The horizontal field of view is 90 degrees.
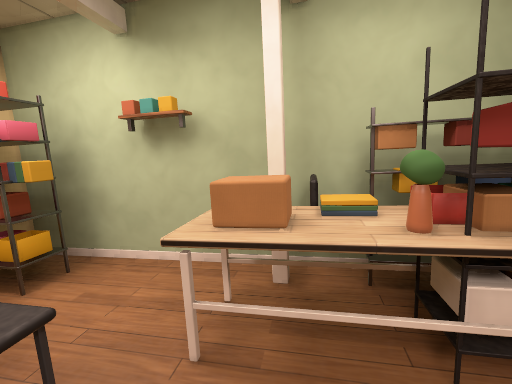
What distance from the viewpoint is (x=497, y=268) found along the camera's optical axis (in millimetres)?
1102

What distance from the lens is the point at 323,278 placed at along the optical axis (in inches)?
91.47

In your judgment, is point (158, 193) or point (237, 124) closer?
point (237, 124)

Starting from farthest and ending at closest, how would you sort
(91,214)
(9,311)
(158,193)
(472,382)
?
(91,214) → (158,193) → (472,382) → (9,311)

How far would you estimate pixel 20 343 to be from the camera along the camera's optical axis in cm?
167.6

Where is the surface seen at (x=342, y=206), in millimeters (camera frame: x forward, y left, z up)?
(1530, -516, -86)

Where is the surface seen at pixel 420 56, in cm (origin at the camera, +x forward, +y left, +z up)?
(211.4, -135.6, 111.7)

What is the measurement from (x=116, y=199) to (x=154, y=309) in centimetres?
151.9

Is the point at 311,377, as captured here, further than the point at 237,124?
No

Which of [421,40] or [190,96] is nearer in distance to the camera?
[421,40]

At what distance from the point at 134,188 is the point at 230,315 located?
5.975ft

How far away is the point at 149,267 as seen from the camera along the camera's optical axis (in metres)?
2.746

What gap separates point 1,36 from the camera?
2939mm

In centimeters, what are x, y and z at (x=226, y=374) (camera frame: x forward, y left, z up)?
(136.0, 15.6, -96.7)

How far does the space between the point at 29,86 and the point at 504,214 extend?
4.347m

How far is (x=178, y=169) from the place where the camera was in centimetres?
273.2

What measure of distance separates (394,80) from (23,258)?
11.815 ft

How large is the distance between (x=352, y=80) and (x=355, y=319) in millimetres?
1924

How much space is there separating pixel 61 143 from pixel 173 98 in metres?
1.626

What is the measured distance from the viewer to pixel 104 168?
9.595 feet

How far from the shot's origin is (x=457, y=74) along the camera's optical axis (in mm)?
2080

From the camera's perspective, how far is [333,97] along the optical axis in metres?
2.302

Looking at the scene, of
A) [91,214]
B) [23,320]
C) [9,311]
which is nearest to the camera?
[23,320]
